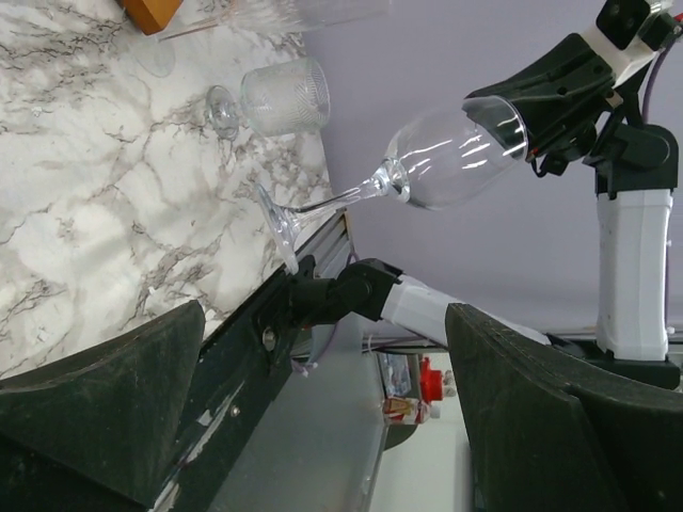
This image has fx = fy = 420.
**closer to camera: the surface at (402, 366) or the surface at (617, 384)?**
the surface at (617, 384)

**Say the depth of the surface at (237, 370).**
44.9 cm

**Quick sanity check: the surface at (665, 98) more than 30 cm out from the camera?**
yes

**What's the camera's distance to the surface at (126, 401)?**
9.5 cm

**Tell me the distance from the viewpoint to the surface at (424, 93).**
71.4 cm

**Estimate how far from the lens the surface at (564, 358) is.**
9.2 cm

